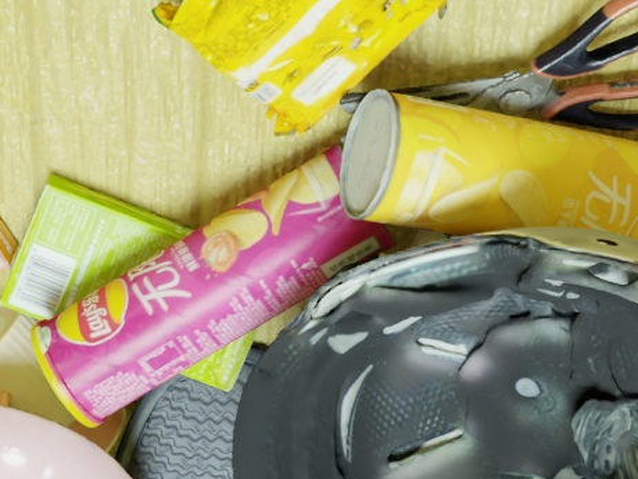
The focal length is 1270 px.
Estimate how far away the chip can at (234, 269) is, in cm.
74.2
